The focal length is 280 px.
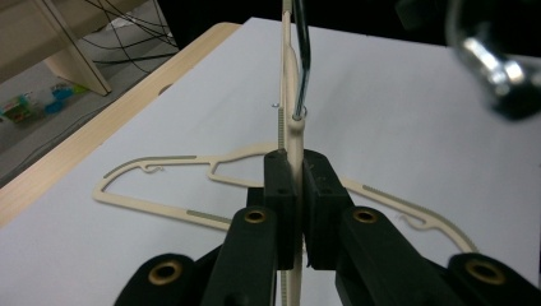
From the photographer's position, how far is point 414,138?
33.5 centimetres

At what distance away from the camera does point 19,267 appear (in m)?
0.29

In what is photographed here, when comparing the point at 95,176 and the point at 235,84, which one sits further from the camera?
the point at 235,84

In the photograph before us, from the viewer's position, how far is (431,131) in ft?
1.11

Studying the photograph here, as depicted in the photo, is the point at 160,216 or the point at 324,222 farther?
the point at 160,216

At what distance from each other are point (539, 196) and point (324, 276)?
0.23 m

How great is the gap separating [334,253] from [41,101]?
211.9 centimetres

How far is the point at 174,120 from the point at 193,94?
60 millimetres

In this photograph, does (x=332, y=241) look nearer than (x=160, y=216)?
Yes

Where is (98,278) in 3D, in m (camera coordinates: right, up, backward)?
(-0.169, -0.125, -0.271)

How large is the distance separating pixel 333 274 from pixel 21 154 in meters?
1.76

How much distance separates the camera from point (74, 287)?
268mm

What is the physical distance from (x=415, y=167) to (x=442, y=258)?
0.331 feet

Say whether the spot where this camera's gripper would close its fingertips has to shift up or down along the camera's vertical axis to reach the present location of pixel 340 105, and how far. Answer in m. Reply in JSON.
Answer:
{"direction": "up", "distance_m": 0.073}

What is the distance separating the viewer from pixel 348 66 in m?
0.44

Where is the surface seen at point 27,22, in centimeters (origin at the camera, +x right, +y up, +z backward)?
(-108.9, 58.7, -123.7)

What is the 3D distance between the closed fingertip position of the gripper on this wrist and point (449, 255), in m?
0.22

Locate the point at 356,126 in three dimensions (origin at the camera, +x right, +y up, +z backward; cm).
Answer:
(11.3, 3.3, -35.9)

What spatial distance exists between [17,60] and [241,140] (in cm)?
150.5

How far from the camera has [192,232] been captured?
290mm

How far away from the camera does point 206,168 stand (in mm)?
344

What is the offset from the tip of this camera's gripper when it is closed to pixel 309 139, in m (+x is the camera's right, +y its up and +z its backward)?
(0.041, 0.023, -0.242)

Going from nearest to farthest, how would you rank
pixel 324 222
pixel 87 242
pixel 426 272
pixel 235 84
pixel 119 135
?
1. pixel 426 272
2. pixel 324 222
3. pixel 87 242
4. pixel 119 135
5. pixel 235 84

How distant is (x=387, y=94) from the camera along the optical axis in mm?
389

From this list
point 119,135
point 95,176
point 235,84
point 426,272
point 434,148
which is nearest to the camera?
point 426,272

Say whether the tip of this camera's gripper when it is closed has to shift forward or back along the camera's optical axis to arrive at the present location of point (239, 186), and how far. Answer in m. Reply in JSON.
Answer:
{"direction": "forward", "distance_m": 0.207}

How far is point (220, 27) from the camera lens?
2.034 ft
